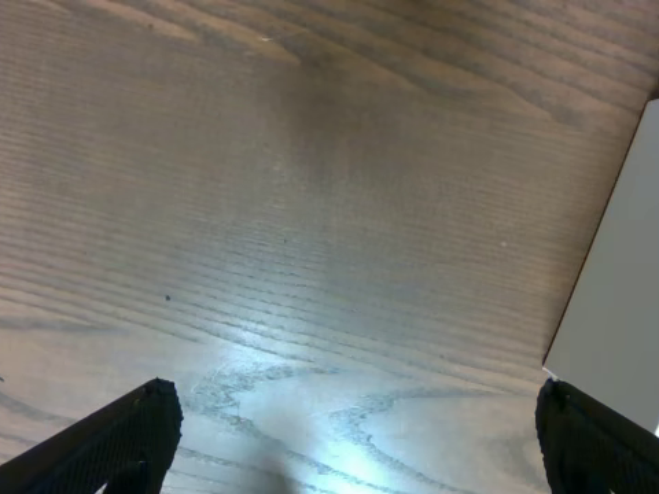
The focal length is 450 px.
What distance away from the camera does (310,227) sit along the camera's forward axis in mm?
276

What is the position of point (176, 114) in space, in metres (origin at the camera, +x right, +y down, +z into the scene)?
(-0.090, -0.078, 0.267)

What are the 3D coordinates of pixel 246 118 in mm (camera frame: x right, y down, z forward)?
(-49, -76, 268)

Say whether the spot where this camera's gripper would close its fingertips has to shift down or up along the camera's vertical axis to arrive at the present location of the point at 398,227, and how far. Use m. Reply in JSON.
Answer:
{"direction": "up", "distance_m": 0.046}

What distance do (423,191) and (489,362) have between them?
0.12 m

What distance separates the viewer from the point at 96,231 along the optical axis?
27.4cm

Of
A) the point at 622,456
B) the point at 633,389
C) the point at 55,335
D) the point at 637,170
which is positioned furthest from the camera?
the point at 55,335

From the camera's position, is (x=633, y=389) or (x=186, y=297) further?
(x=186, y=297)

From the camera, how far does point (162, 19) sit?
0.856 ft

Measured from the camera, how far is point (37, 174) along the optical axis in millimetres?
269

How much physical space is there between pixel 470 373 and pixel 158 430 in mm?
241

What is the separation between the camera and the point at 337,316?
28.3 centimetres

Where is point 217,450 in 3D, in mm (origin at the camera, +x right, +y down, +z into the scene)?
(-72, 132, 291)

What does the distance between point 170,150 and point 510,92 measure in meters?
0.21

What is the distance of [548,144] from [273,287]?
0.19m

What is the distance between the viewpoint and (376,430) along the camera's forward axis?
292mm

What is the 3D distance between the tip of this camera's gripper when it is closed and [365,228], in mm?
188

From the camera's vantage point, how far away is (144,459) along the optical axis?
0.08 m

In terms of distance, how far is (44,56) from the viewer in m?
0.26

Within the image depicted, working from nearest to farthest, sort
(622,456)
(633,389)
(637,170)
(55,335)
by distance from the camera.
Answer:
(622,456)
(633,389)
(637,170)
(55,335)

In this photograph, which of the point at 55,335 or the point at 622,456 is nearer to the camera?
the point at 622,456

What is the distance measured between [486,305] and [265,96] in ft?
0.62

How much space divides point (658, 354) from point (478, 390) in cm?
11.9

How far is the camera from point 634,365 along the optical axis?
0.20 meters

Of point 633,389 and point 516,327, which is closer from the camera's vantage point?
point 633,389

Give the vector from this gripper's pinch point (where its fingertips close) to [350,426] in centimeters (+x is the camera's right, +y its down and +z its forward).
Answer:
(1.0, 8.4, 19.6)

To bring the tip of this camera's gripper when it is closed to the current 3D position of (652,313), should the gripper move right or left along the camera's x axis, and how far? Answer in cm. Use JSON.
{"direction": "right", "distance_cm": 15.2}
